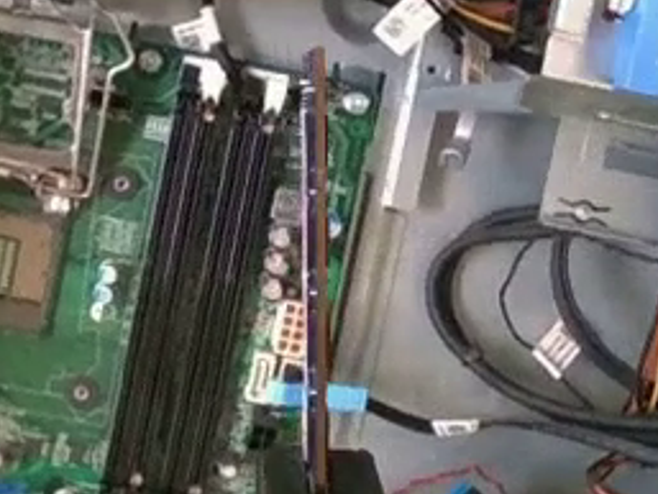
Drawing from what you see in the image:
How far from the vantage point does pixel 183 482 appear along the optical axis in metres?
0.354

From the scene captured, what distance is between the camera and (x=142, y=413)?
0.349 m

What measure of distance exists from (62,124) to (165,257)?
58 millimetres

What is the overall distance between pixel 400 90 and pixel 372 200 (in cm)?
4.0

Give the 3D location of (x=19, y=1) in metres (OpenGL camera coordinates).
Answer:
(-0.098, 0.077, -0.307)

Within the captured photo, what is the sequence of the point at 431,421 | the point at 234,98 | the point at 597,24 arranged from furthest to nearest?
the point at 431,421 > the point at 234,98 > the point at 597,24

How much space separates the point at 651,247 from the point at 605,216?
1.6cm

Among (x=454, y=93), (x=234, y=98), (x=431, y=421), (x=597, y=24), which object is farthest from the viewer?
(x=431, y=421)

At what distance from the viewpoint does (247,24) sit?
1.147ft

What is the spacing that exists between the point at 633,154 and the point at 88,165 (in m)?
0.176

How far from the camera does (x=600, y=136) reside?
1.029ft

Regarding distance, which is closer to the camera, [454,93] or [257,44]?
[454,93]

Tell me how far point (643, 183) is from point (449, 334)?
0.292ft

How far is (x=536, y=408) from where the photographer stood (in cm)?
35.8

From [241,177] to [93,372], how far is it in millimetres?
86

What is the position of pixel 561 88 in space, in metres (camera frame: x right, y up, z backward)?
(0.048, 0.033, -0.213)

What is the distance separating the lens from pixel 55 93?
33.8 cm

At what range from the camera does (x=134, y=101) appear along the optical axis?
1.106 ft

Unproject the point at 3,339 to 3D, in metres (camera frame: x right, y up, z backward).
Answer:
(-0.113, -0.032, -0.348)

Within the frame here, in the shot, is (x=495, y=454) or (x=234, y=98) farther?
(x=495, y=454)

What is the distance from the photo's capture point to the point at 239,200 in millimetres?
342

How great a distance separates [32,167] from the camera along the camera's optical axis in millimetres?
334

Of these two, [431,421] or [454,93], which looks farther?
[431,421]
